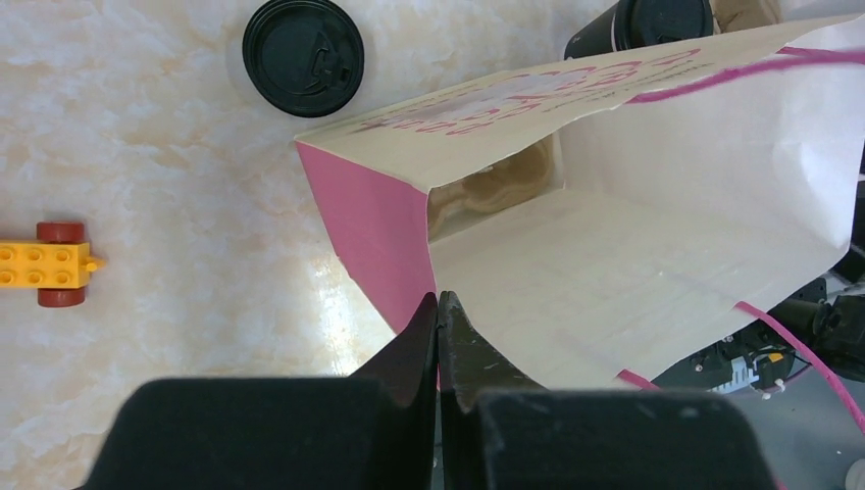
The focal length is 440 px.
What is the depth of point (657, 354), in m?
0.23
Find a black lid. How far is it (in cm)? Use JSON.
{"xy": [301, 36], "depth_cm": 35.4}
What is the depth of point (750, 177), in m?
0.27
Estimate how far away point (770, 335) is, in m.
0.56
